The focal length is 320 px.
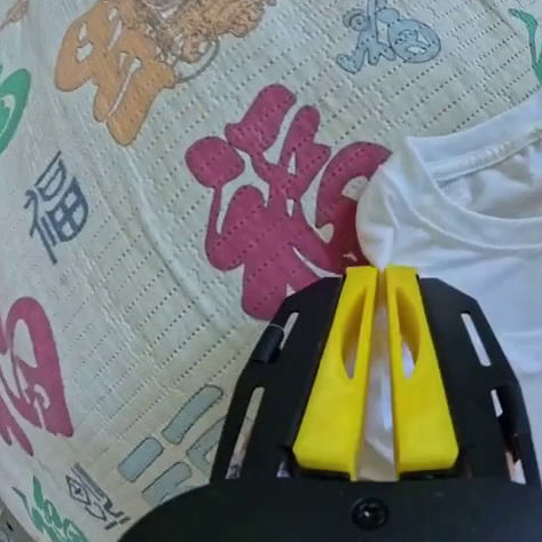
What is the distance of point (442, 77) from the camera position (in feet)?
0.515

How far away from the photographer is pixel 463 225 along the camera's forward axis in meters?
0.158

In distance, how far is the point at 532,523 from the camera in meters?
0.032

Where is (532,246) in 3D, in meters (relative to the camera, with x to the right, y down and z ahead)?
(0.158, -0.015, 0.152)

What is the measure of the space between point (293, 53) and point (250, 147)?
0.219ft

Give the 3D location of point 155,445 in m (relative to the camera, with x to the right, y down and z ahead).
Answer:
(-0.088, 0.119, 0.209)

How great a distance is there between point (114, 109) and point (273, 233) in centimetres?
14.7

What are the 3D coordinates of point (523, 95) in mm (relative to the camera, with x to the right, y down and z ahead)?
(155, -118, 145)

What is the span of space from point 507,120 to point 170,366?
264 millimetres

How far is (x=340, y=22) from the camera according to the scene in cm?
16.8

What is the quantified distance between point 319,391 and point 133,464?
21.6 centimetres

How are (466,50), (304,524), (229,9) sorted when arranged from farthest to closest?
(229,9), (466,50), (304,524)

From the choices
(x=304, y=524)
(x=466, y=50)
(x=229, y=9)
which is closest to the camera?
(x=304, y=524)

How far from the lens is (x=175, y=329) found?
198 millimetres

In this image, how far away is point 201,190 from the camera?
7.48 inches

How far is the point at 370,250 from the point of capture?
167 millimetres

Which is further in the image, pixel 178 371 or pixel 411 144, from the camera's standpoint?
pixel 178 371

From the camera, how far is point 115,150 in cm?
20.2

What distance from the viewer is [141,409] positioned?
0.208 m

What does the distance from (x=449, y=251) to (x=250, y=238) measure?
11.5cm

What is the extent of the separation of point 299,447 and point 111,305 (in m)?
0.181

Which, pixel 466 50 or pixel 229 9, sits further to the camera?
pixel 229 9

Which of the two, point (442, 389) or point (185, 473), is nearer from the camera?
point (442, 389)
